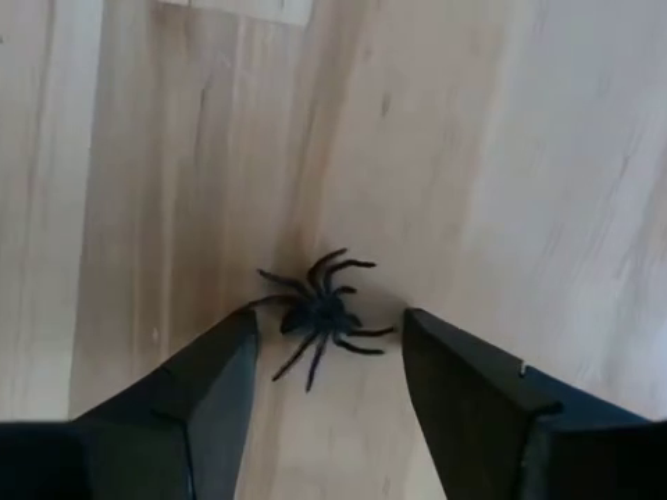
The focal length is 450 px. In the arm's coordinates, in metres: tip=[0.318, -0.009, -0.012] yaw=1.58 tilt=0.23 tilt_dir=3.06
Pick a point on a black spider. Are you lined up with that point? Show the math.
Black spider: pixel (318, 313)
Spot straight below the gripper: (334, 326)
Offset right in the image ≈ -0.004 m
Offset up in the image ≈ 0.003 m
Image right, in the arm's axes = (cos(yaw), sin(yaw)) = (cos(1.58), sin(1.58)) = (-0.009, 1.000)
Image up, in the arm's axes = (-sin(yaw), cos(yaw)) = (-1.000, -0.009)
Move = offset right × image right + offset up × image up = -0.004 × (-0.009, 1.000) + 0.003 × (-1.000, -0.009) = (-0.003, -0.004) m
New position = tip + move = (0.318, -0.009) + (-0.003, -0.004) = (0.315, -0.013) m
Distance to move = √((-0.003)² + (-0.004)²) = 0.005 m
Lined up (within 0.02 m)? 0.005 < 0.02, so yes
